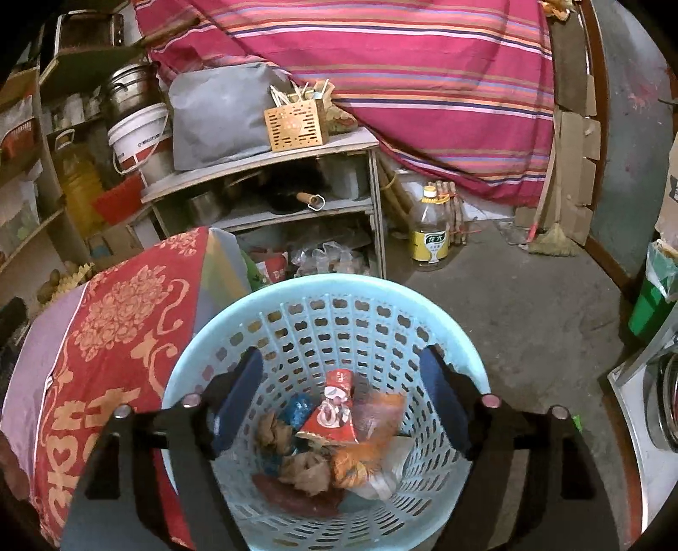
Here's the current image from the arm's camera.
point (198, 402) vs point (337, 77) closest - point (198, 402)
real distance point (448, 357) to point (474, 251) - 105 cm
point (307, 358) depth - 31 cm
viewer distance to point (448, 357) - 19 cm
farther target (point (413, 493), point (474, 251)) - point (474, 251)
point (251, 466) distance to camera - 21 cm
